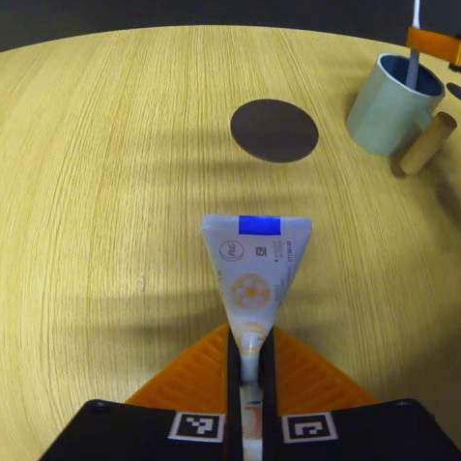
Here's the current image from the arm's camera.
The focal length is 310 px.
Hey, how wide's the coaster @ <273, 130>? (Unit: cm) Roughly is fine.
11 cm

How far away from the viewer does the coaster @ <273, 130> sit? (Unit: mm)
372 mm

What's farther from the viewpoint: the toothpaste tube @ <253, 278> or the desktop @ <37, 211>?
The desktop

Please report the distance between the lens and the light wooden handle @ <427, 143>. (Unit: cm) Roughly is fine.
29 cm

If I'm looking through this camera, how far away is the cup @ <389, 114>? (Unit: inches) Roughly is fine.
12 in

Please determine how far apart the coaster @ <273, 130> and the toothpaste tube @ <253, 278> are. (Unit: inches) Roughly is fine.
11 in

